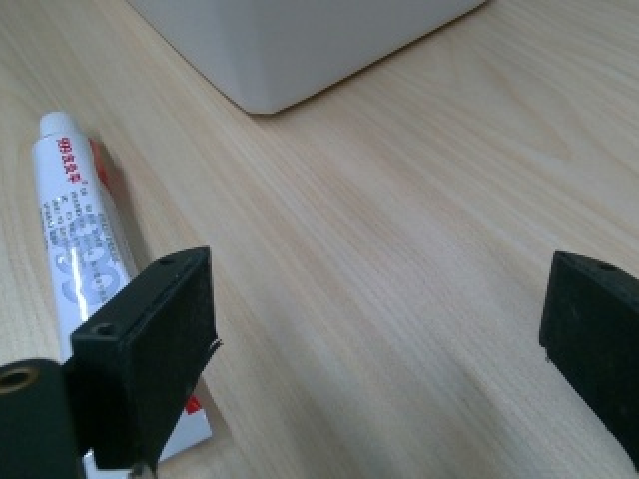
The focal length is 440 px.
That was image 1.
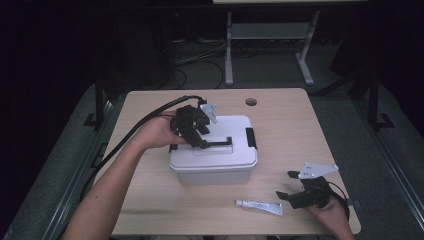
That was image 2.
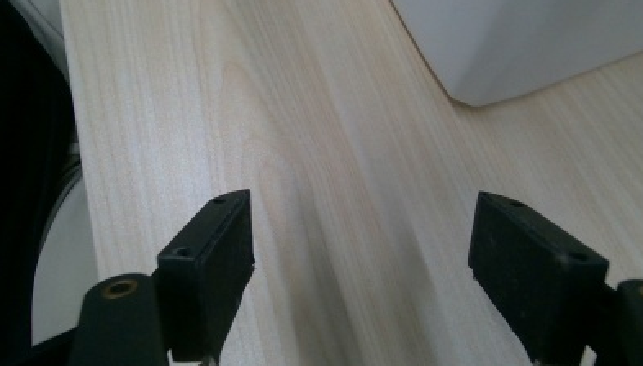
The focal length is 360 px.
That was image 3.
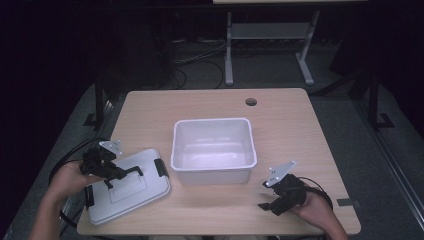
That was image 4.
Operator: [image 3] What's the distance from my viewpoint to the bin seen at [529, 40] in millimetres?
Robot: 103 mm
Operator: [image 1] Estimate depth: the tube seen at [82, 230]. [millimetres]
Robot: 135 mm
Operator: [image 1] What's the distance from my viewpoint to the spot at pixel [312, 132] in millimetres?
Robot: 180 mm
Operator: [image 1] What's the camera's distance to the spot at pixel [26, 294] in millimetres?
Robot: 146 mm
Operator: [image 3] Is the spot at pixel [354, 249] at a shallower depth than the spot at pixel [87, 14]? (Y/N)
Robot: Y
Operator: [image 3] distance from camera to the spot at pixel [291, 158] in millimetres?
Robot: 142 mm
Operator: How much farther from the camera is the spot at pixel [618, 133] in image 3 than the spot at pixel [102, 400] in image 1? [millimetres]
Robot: 76 mm
